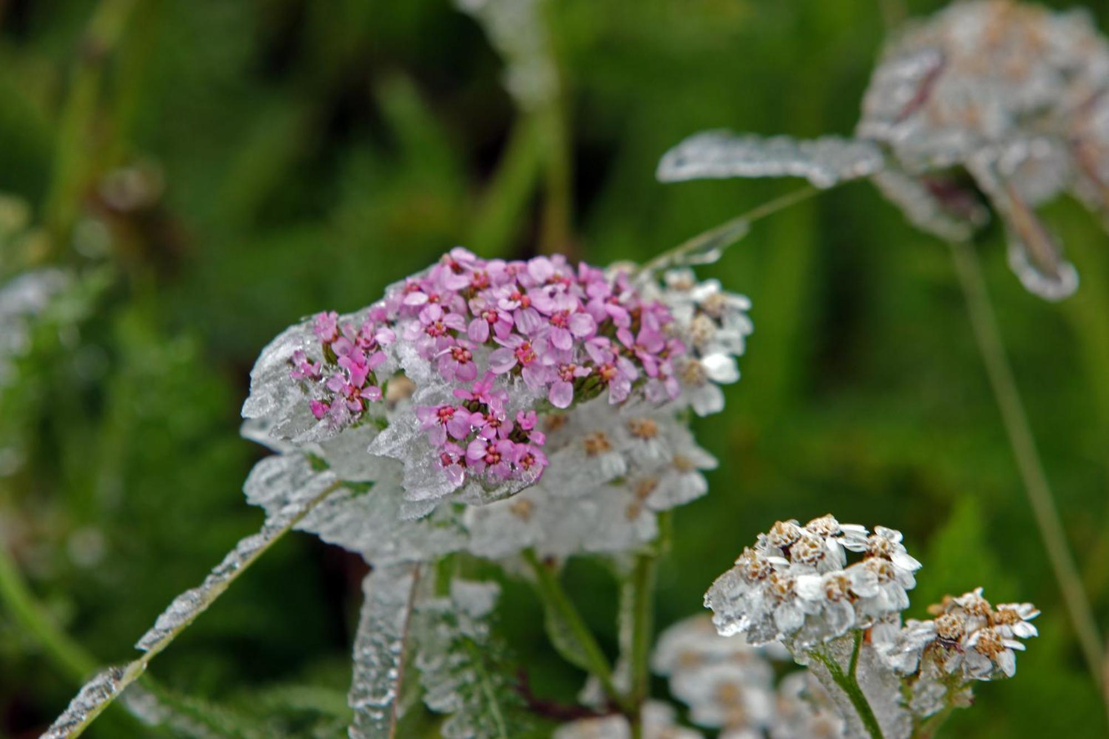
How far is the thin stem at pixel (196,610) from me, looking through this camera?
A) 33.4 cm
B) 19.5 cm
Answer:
B)
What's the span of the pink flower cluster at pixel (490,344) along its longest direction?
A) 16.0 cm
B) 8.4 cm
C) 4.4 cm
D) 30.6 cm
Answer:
C)
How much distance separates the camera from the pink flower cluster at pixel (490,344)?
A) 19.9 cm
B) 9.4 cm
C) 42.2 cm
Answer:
A)
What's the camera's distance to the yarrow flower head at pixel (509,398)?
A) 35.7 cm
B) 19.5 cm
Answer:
B)
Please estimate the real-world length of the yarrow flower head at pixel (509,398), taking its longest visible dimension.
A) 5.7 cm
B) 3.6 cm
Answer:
A)
